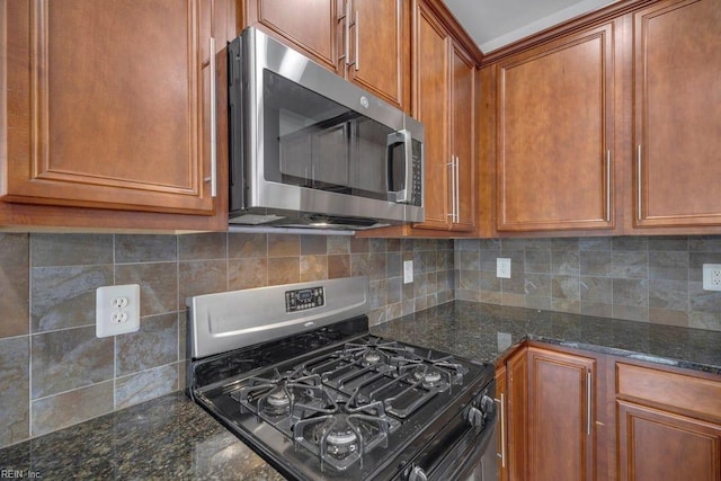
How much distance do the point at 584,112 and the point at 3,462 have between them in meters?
2.24

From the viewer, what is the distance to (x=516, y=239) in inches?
80.1

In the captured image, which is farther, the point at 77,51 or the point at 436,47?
the point at 436,47

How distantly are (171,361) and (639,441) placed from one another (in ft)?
5.42

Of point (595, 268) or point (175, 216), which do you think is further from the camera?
point (595, 268)

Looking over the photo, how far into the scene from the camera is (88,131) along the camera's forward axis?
1.90ft

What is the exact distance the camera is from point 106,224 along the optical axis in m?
0.61

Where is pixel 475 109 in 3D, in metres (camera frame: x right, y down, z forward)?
(0.63, -0.72, 1.80)

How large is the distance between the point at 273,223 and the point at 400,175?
470 mm

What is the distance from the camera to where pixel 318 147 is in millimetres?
896

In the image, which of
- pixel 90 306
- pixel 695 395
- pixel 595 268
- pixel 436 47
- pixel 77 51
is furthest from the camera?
pixel 595 268

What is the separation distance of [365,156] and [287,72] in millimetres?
335

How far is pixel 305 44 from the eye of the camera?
940mm

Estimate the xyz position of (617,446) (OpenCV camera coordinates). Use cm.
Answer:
(99, 79, 126)

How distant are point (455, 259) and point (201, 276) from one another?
1.73 m

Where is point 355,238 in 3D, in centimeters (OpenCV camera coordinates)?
(-2, -1, 154)

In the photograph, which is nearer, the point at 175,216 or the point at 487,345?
the point at 175,216

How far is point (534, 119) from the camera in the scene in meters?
1.67

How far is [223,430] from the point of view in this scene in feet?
2.52

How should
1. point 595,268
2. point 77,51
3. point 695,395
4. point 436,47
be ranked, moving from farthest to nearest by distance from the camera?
point 595,268
point 436,47
point 695,395
point 77,51

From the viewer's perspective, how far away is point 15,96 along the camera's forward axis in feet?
1.66

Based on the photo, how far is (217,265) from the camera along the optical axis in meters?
1.06

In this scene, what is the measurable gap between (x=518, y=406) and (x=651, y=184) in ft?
3.58
